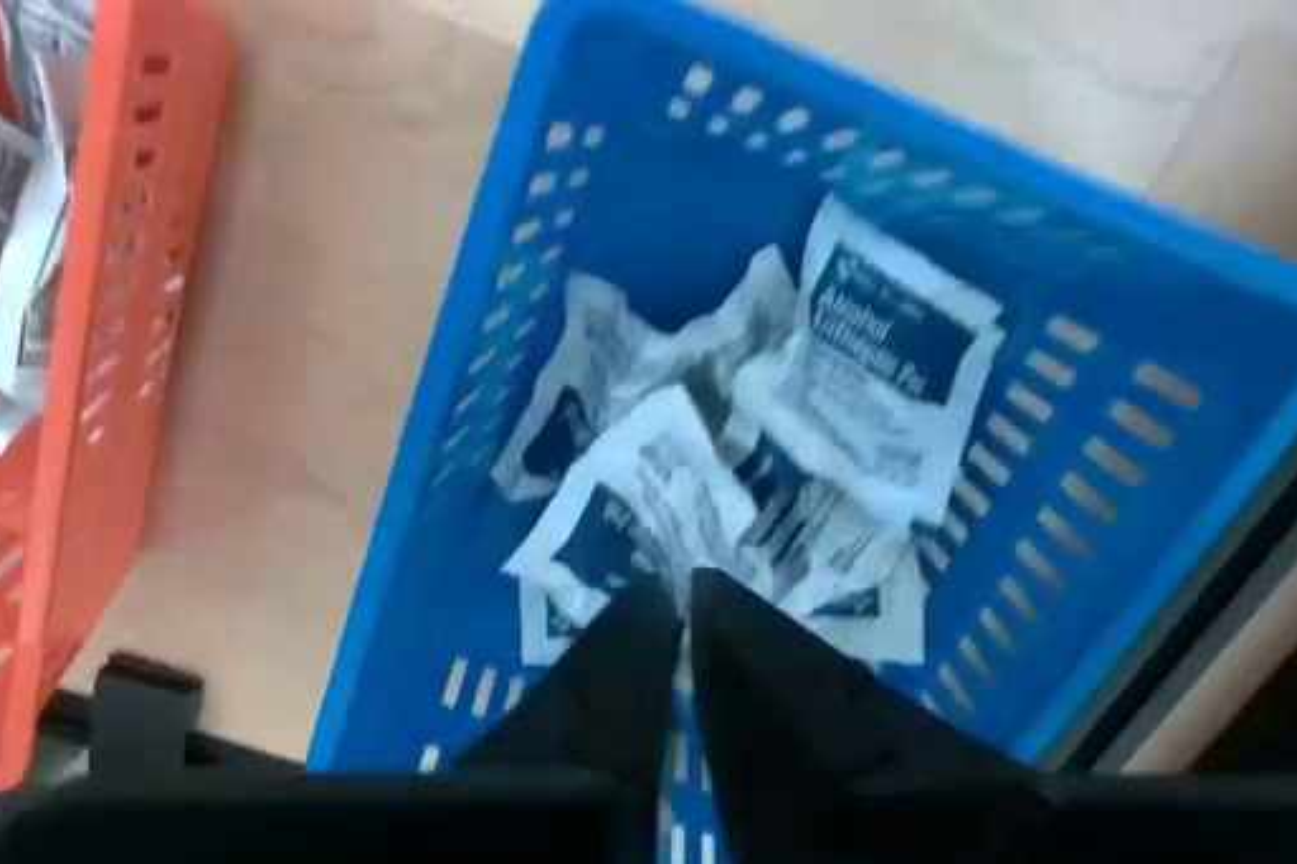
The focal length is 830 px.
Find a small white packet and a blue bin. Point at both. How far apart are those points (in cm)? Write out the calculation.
Small white packet: at (862, 391), depth ≈ 15.2 cm
Blue bin: at (682, 135), depth ≈ 14.6 cm
Difference in the image plane ≈ 5.6 cm
Depth difference = 15.2 − 14.6 = 0.6 cm
Straight-line distance = √(difference in the image plane² + depth difference²) = √(5.6² + 0.6²) = 5.6 cm
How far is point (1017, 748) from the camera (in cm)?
13.5
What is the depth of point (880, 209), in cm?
14.6
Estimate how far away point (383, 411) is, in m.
0.179
